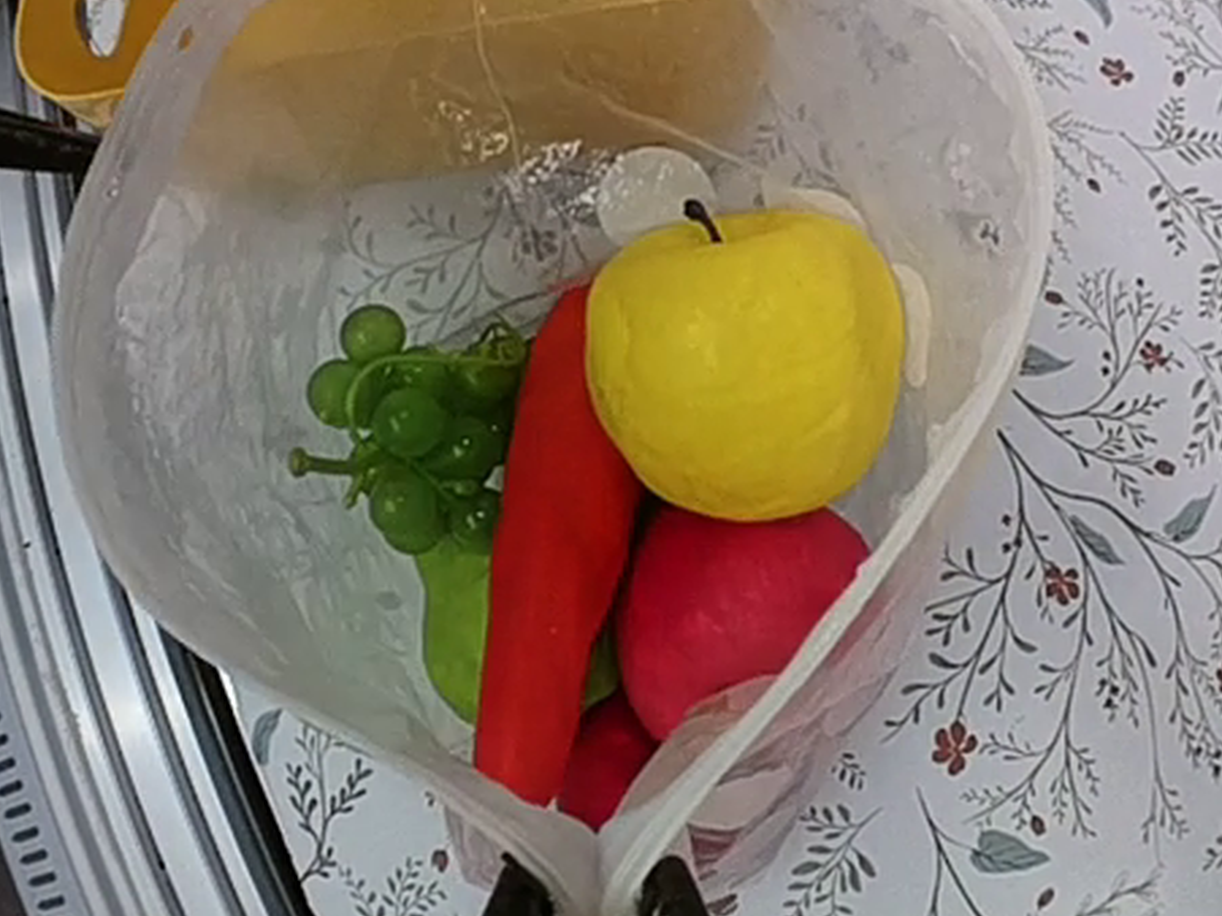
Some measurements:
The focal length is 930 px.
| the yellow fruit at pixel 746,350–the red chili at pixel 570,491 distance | 5.8 cm |
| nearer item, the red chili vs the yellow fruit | the yellow fruit |
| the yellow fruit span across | 6.9 cm |
